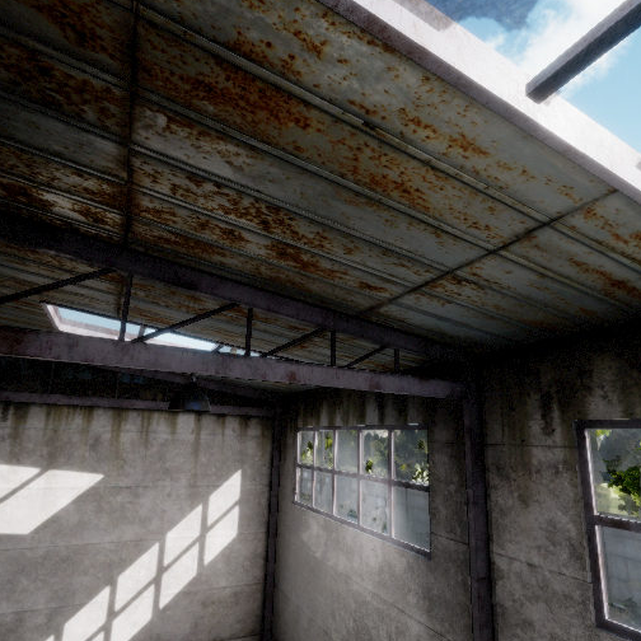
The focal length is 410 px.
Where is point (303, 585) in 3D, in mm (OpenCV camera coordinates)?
(-426, 6562, 9594)

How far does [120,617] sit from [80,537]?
222 centimetres

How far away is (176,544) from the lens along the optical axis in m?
10.4

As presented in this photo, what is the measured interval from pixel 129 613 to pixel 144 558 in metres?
1.26

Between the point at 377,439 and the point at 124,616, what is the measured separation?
3435cm

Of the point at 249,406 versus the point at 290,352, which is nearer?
the point at 290,352

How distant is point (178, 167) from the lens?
285 centimetres

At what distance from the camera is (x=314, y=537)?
947cm

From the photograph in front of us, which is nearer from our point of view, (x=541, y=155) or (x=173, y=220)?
(x=541, y=155)

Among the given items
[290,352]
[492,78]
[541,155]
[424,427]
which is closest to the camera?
[492,78]

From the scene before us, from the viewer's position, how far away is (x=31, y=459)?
9529 millimetres

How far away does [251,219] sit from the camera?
336cm

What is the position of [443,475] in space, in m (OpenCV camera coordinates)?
(1.90, 2.42, 6.20)

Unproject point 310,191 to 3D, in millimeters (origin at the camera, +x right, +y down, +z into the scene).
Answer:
(-69, -894, 2926)

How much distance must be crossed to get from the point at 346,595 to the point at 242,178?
836 centimetres

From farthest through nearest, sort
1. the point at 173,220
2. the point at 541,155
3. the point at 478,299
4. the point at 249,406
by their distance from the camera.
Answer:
the point at 249,406
the point at 478,299
the point at 173,220
the point at 541,155

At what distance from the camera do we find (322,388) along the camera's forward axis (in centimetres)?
1035

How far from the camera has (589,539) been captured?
14.0ft

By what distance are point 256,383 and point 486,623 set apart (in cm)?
764

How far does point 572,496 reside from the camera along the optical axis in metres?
4.46

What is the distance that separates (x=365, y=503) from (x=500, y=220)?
37567 mm

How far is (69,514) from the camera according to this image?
958 centimetres
